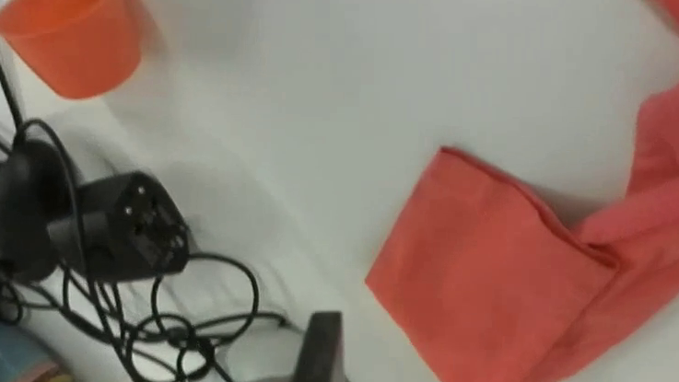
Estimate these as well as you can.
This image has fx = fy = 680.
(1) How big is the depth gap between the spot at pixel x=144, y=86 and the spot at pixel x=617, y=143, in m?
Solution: 0.086 m
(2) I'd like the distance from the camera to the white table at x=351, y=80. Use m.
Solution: 0.335 m
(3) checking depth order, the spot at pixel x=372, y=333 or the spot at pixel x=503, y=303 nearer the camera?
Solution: the spot at pixel x=503, y=303
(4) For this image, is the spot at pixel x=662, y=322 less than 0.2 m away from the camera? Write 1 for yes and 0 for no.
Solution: 0
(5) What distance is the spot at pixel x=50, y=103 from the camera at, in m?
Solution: 0.424 m
